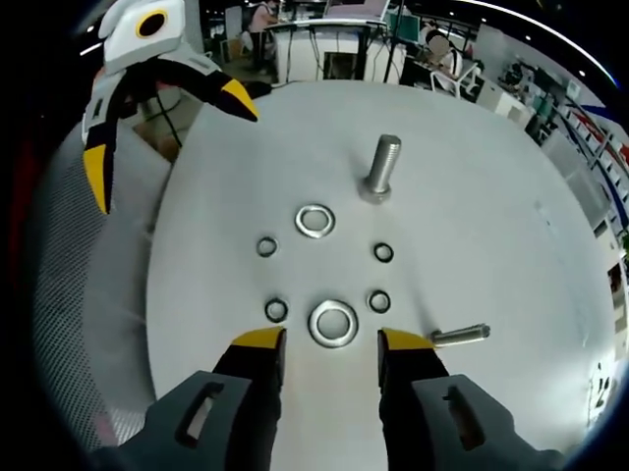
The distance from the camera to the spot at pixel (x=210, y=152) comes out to 233 mm.
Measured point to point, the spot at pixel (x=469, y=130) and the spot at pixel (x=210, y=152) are 489 mm apart.
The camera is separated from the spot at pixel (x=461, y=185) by 222 mm.
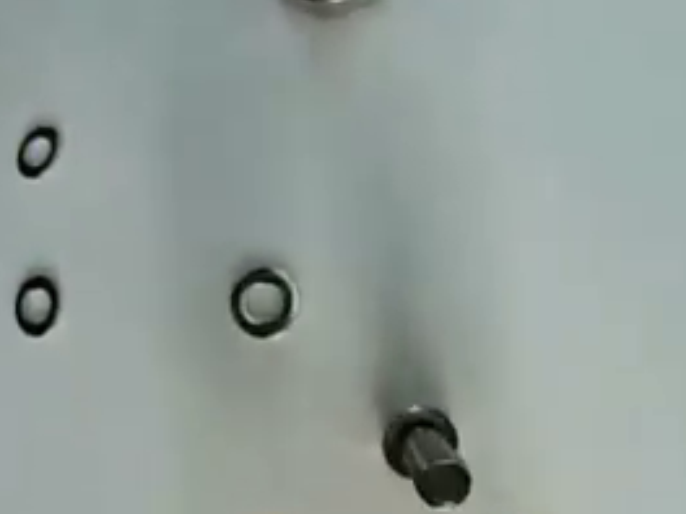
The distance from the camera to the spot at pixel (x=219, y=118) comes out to 162 mm.
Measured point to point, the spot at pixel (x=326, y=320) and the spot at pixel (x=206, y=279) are 36 mm apart.
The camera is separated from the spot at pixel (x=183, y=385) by 145 mm.
